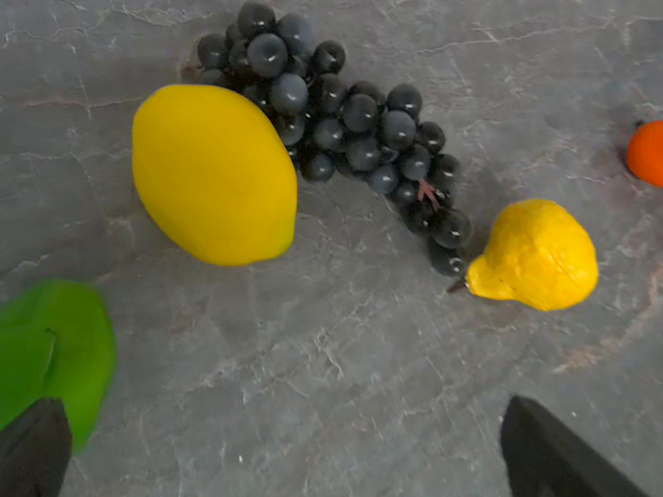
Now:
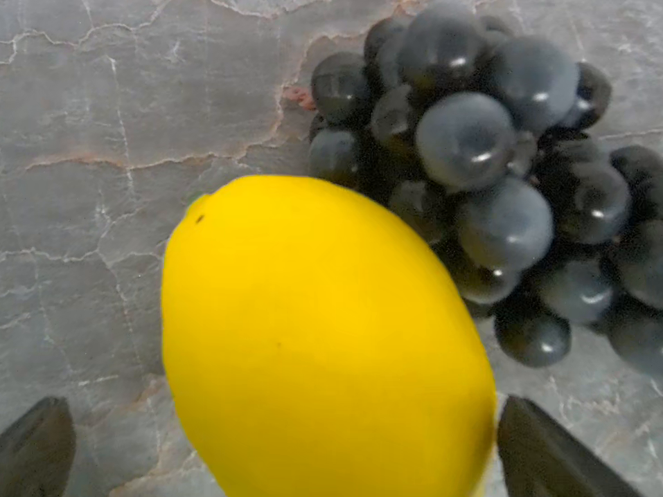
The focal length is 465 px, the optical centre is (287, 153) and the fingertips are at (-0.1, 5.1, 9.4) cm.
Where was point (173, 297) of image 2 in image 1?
[140, 139]
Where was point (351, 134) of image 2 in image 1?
[220, 71]
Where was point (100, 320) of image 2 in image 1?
[76, 190]
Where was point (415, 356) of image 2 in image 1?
[262, 158]
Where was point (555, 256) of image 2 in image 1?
[319, 120]
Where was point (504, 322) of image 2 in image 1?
[301, 160]
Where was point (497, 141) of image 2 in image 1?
[278, 51]
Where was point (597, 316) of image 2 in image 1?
[340, 146]
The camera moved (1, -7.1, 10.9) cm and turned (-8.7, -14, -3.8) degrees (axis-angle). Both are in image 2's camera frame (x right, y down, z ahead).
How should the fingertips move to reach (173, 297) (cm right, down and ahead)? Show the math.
Match in image 1: (140, 139)
Lens distortion: small
Without the rotation = (140, 139) rotated by (8.7, 14, 3.8) degrees = (260, 64)
Parallax in y = 64 − 297 = -233 px
Pixels from centre = 64 − 153 = -89 px
Depth = (focal length × move down − pixels from centre × move ahead) / parallax = (465 × (-7.1) − (-89) × 10.9) / (-233) = (-3301.5 − (-970.1)) / (-233) = -2331.4 / (-233) = 10.0 cm
Right of the camera ≈ -2.5 cm
Down from the camera ≈ 2.9 cm
From the fingertips = (right, down, depth) − fingertips = (-2.5, 2.9, 10.0) − (-0.1, 5.1, 9.4) = (-2.4, -2.2, 0.6) cm
If I closed now, would that point be between the fingertips? no
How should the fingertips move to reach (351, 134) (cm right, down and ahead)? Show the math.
Match in image 1: (220, 71)
Lens distortion: small
Without the rotation = (220, 71) rotated by (8.7, 14, 3.8) degrees = (342, -5)
Parallax in y = -5 − 134 = -139 px
Pixels from centre = -5 − 153 = -158 px
Depth = (focal length × move down − pixels from centre × move ahead) / parallax = (465 × (-7.1) − (-158) × 10.9) / (-139) = (-3301.5 − (-1722.2)) / (-139) = -1579.3 / (-139) = 11.4 cm
Right of the camera = (x − centre x) × depth / focal length = (351 − 287) × 11.4 / 465 = 1.6 cm
Down from the camera = (y − centre y) × depth / focal length = (134 − 153) × 11.4 / 465 = -0.5 cm
From the fingertips = (right, down, depth) − fingertips = (1.6, -0.5, 11.4) − (-0.1, 5.1, 9.4) = (1.7, -5.6, 2.0) cm
If I closed now, would that point be between the fingertips? no
